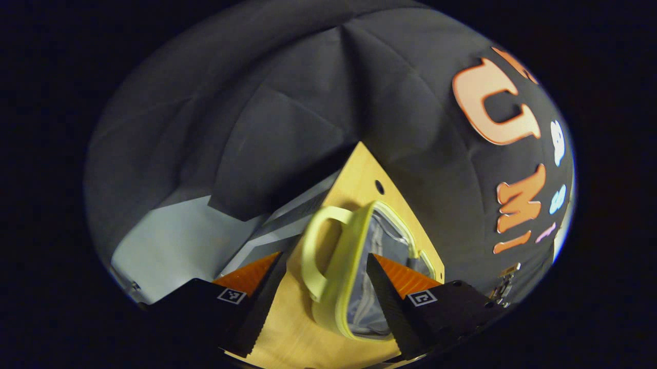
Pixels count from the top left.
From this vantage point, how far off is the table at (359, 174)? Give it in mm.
Roughly 464 mm from the viewpoint.
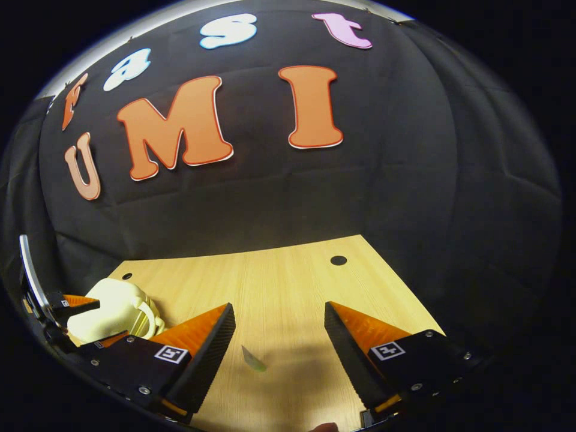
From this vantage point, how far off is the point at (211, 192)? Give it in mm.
Roughly 550 mm from the viewpoint.
